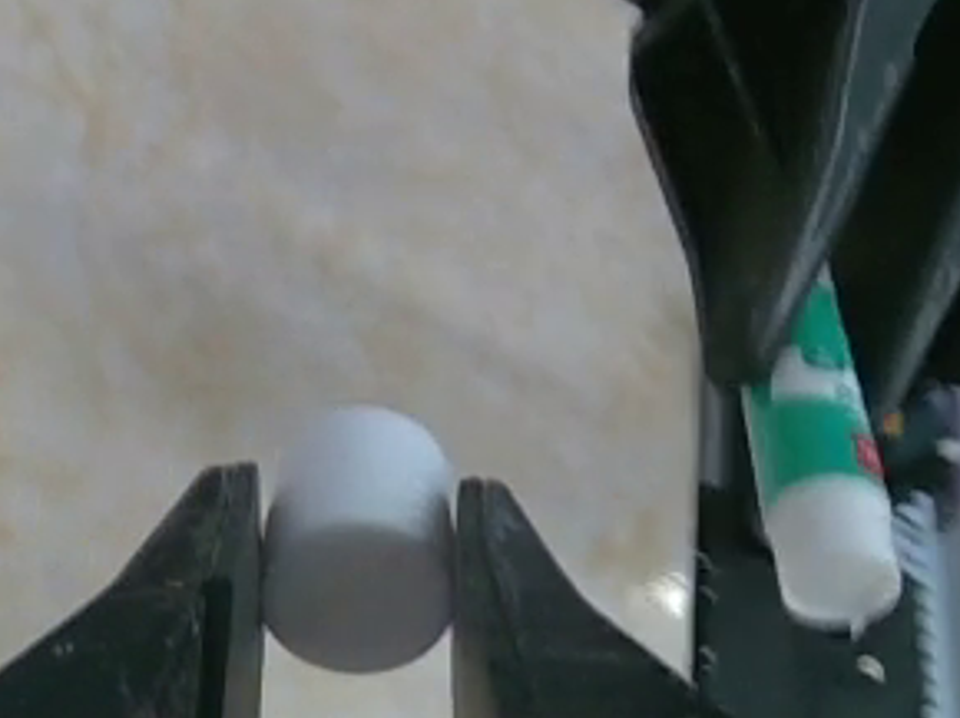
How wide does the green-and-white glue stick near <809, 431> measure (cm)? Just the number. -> 1.9
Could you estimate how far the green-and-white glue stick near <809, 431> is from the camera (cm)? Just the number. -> 23.1
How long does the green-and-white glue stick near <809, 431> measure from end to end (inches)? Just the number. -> 1.9
